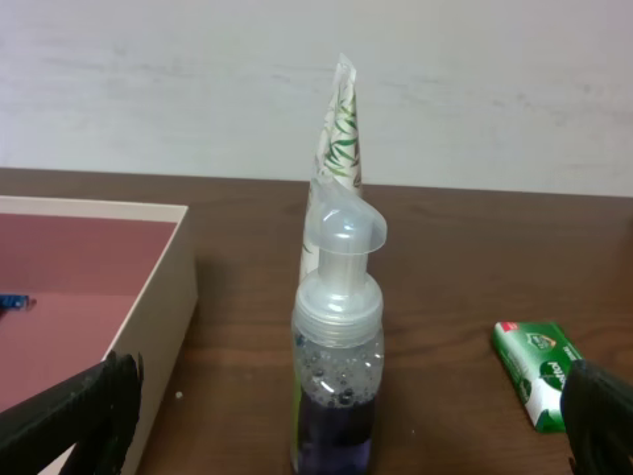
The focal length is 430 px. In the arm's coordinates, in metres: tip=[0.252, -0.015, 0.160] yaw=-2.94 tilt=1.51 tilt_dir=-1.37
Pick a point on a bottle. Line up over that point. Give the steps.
Bottle: at (336, 316)
Spot straight below the gripper: below the picture
Offset right in the picture ≈ -0.004 m
Offset up in the picture ≈ 0.078 m
Picture right, in the arm's axes = (cos(yaw), sin(yaw)) = (cos(-2.94), sin(-2.94)) = (-0.980, -0.200)
Picture up, in the arm's axes = (-sin(yaw), cos(yaw)) = (0.200, -0.980)
Move = offset right × picture right + offset up × picture up = -0.004 × (-0.980, -0.200) + 0.078 × (0.200, -0.980) = (0.020, -0.076) m
New position = tip + move = (0.252, -0.015) + (0.020, -0.076) = (0.272, -0.091) m
Distance to move = √(0.020² + (-0.076)²) = 0.079 m
Lined up already (within 0.02 m)? 0.079 ≥ 0.02, so no
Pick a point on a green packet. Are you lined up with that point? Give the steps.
Green packet: at (536, 350)
Spot straight below the gripper: below the picture
Offset right in the picture ≈ 0.145 m
Offset up in the picture ≈ 0.174 m
Picture right, in the arm's axes = (cos(yaw), sin(yaw)) = (cos(-2.94), sin(-2.94)) = (-0.980, -0.200)
Picture up, in the arm's axes = (-sin(yaw), cos(yaw)) = (0.200, -0.980)
Move = offset right × picture right + offset up × picture up = 0.145 × (-0.980, -0.200) + 0.174 × (0.200, -0.980) = (-0.107, -0.200) m
New position = tip + move = (0.252, -0.015) + (-0.107, -0.200) = (0.145, -0.215) m
Distance to move = √((-0.107)² + (-0.200)²) = 0.227 m
Lined up (within 0.02 m)? 0.227 ≥ 0.02, so no
